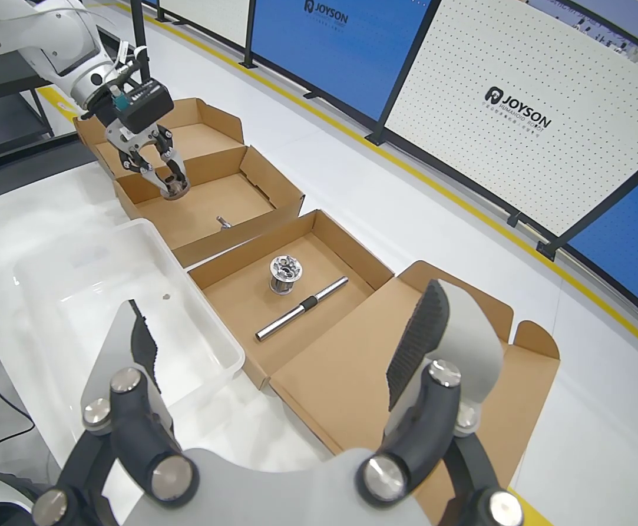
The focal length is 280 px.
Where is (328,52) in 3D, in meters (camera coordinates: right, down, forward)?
(0.062, -1.448, 1.929)

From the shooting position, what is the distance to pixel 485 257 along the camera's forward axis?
146.7 cm

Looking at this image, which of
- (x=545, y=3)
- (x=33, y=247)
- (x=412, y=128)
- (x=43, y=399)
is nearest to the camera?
(x=43, y=399)

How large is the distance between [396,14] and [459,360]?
2.20m

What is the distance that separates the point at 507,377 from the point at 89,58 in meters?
0.73

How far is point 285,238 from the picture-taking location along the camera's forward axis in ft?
1.95

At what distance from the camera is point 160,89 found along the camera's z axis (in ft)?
1.07

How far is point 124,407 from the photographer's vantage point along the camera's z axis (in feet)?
0.22

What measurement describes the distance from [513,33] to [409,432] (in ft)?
6.79

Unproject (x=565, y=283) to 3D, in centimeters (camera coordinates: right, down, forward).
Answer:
(133.1, 11.5, 159.8)

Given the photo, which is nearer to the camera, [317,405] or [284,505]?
[284,505]

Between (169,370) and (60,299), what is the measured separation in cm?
20.9

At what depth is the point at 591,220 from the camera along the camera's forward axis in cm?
165.2

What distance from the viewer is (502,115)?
64.65 inches

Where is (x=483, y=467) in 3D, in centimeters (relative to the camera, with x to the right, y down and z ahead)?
(4.1, 5.1, 7.1)

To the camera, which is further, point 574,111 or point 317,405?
point 574,111

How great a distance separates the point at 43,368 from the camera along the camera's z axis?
337 millimetres

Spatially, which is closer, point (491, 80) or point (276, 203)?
point (276, 203)

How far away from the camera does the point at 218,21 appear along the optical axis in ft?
7.26

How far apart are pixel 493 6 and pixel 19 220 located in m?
2.12

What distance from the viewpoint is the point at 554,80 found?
4.781ft

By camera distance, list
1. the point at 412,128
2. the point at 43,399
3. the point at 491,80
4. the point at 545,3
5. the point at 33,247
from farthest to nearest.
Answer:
the point at 412,128 → the point at 491,80 → the point at 545,3 → the point at 33,247 → the point at 43,399

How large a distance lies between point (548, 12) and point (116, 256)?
6.744 feet
